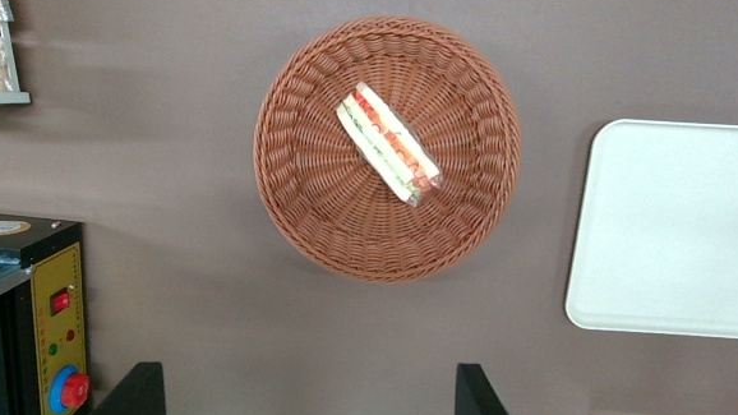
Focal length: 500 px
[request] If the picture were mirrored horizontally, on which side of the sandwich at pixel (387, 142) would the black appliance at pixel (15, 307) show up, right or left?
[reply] right
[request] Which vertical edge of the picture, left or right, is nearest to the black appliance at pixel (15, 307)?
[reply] left
